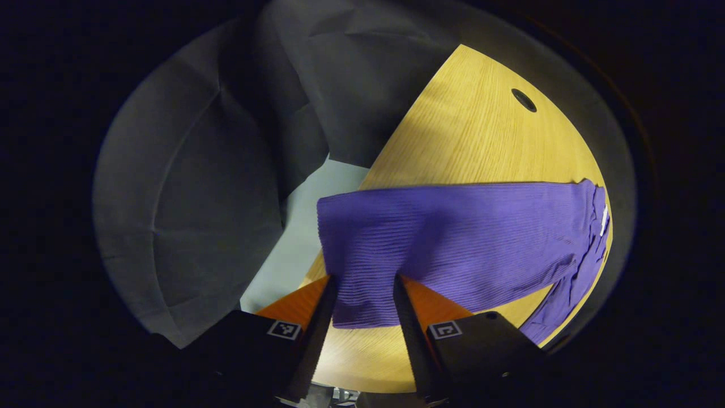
(1) how far away is point (x=267, y=310) from the camera in this shot
Use inches. Reply in plain English.
Solution: Estimated at 3.1 inches.
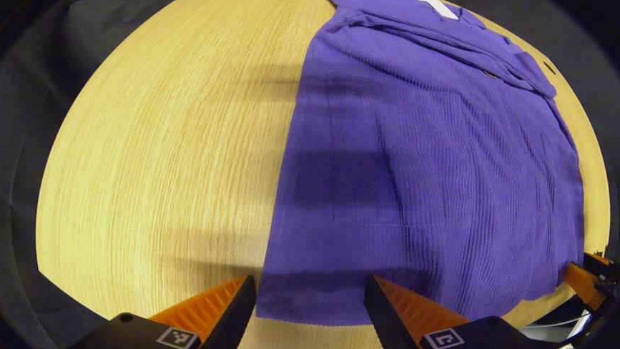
(2) how far away is the purple ribbed garment located at (x=427, y=159) from the camera in this shot
Use inches. Reply in plain English.
Solution: Estimated at 6.1 inches.
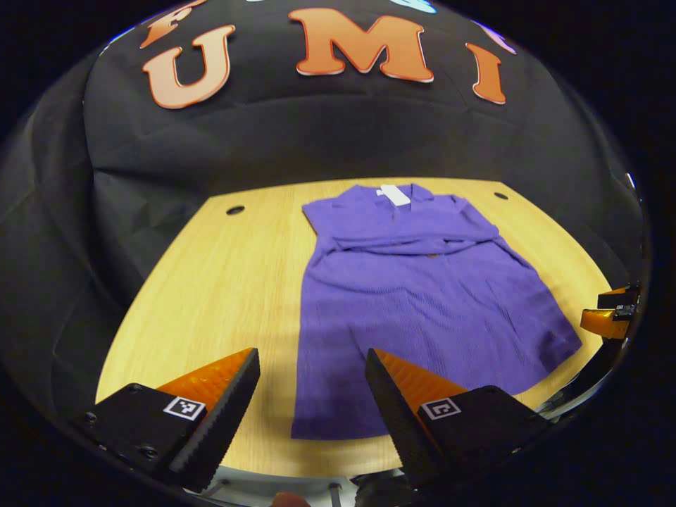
(3) how far away is the light wooden table located at (x=225, y=282) from the camera in this shot
Use inches. Reply in plain English.
Solution: Estimated at 13.3 inches.
